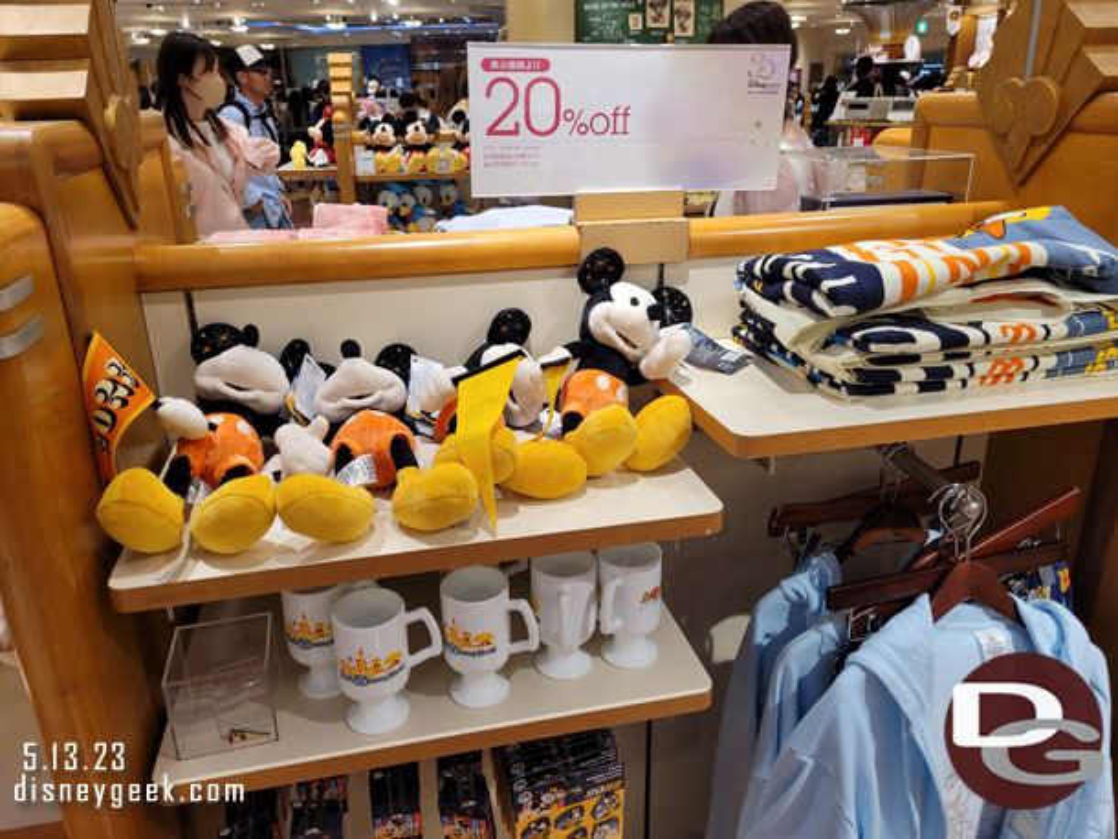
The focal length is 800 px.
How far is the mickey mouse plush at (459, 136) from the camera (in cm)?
426.6
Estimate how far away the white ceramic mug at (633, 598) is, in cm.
104.7
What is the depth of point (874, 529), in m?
1.183
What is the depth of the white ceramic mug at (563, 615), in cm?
102.9
